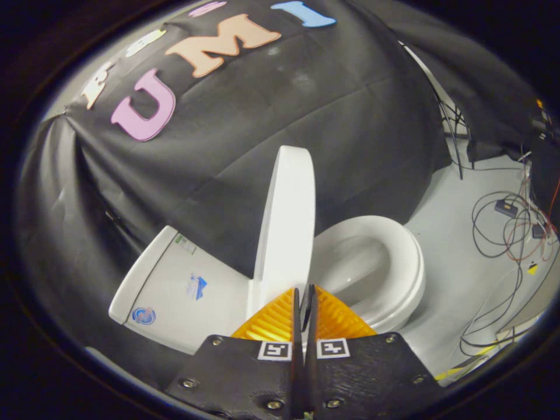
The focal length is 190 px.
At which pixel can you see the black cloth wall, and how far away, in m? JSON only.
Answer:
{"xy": [298, 128], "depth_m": 0.599}

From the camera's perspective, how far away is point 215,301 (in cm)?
39.4

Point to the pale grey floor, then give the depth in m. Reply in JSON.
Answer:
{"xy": [451, 245], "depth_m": 0.527}

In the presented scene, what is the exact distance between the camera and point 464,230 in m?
0.52

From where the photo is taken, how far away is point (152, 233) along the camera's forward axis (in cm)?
63.3

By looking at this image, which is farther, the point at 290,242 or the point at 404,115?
the point at 404,115

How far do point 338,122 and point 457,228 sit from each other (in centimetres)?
70.8

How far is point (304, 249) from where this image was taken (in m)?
0.14

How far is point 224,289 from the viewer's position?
0.45 metres

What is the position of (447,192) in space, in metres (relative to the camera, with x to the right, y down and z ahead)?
(0.870, -0.122, 0.716)

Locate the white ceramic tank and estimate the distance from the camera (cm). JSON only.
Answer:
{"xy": [176, 289], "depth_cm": 33.5}

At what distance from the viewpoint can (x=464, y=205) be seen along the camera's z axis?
58.8 centimetres

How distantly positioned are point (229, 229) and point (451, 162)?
1.31 m

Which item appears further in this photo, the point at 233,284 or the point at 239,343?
the point at 233,284

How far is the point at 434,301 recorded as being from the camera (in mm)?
419

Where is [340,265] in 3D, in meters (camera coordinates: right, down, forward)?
(0.154, 0.163, 0.455)

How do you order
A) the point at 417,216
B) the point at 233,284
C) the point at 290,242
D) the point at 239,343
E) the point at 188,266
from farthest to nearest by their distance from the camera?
the point at 417,216, the point at 233,284, the point at 188,266, the point at 290,242, the point at 239,343

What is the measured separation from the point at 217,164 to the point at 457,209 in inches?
41.92

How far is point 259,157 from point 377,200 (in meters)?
0.51

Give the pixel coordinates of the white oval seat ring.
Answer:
(392, 268)

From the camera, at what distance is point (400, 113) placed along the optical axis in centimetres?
54.4
